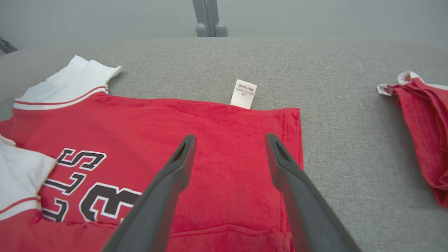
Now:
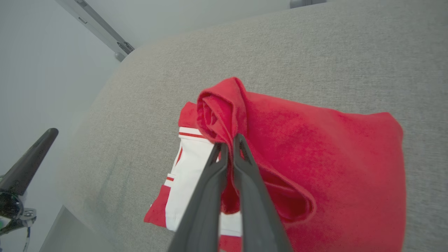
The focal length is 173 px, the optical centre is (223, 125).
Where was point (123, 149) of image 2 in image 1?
out of view
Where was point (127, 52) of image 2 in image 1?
[6, 52]
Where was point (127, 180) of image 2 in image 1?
out of view
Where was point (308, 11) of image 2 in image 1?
[192, 43]
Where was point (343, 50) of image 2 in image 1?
[210, 86]
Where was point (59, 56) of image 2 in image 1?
out of view
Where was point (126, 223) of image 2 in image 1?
out of view
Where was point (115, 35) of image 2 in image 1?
out of view
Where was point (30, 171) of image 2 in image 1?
out of view
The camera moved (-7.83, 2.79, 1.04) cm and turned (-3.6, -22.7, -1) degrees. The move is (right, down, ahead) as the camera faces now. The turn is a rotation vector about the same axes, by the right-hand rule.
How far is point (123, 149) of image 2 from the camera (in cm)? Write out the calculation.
In image 1: out of view, so can't triangulate
Depth by eye ≈ 32.6 cm
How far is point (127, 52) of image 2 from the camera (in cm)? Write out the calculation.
In image 1: (6, 52)
Lens distortion: too large to triangulate
Depth by eye ≈ 104.9 cm
